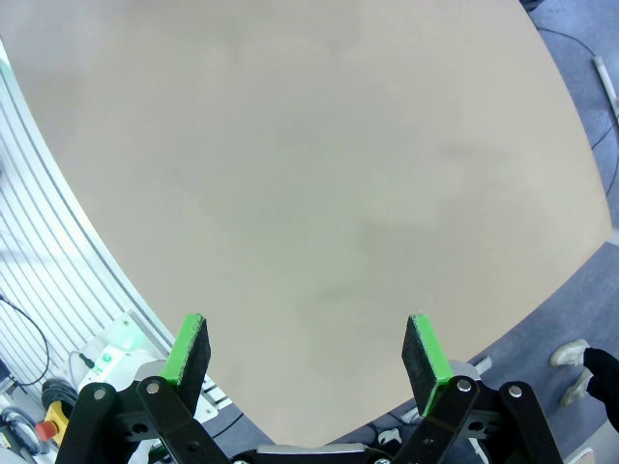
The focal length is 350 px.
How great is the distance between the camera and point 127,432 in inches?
3.32

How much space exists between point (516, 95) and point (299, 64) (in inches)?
10.54

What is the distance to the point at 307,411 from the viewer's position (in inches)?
17.24

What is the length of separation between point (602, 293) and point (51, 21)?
7.498ft

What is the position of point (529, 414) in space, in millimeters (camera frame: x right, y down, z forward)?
(60, 48, 75)

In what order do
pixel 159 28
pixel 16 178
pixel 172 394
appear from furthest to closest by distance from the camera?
pixel 16 178 > pixel 159 28 > pixel 172 394

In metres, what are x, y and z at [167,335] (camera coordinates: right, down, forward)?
(-0.237, 0.163, 0.538)

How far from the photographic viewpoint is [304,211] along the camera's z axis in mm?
376

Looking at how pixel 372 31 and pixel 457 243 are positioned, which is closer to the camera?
pixel 372 31

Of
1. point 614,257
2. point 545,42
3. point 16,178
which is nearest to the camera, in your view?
point 16,178

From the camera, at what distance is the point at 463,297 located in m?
0.413

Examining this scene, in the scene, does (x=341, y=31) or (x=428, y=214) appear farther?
(x=428, y=214)

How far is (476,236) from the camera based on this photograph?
0.396 m

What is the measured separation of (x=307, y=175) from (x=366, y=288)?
0.145 meters

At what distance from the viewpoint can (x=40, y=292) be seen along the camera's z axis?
1.699 ft

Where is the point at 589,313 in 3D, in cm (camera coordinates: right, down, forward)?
(149.4, 40.6, 144.1)

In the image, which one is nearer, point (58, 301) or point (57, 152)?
point (57, 152)

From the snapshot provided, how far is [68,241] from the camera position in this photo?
19.64 inches

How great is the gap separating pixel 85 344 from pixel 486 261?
2.228ft

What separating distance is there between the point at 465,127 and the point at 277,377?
0.380 m

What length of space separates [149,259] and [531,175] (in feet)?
1.569

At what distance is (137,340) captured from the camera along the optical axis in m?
0.555

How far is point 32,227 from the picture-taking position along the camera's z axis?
0.492 m
